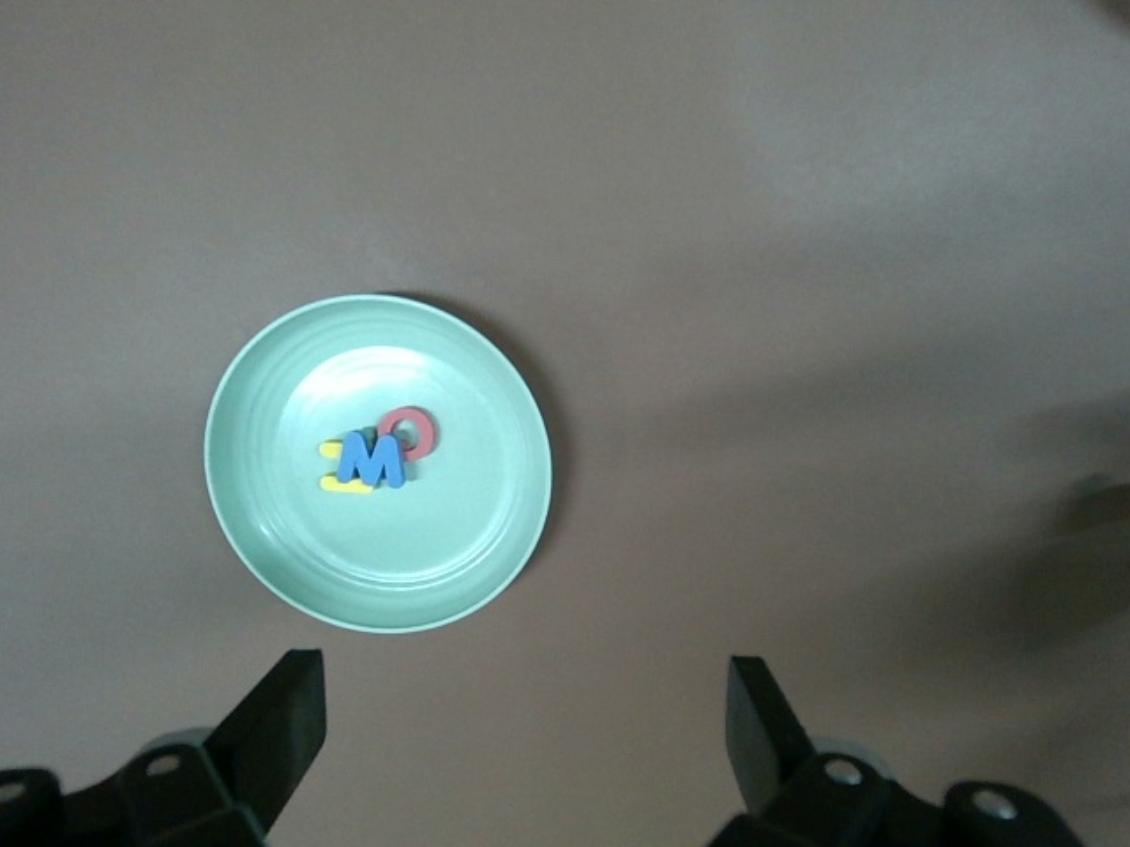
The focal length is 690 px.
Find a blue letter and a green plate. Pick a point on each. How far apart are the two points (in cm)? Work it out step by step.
Blue letter: at (359, 463), depth ≈ 39.4 cm
Green plate: at (378, 556), depth ≈ 41.9 cm
Offset in the image plane ≈ 5.9 cm
Depth offset = 41.9 − 39.4 = 2.5 cm
Distance = √(offset in the image plane² + depth offset²) = √(5.9² + 2.5²) = 6.4 cm
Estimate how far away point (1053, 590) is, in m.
0.423
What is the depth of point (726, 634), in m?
0.432
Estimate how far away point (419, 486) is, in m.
0.410
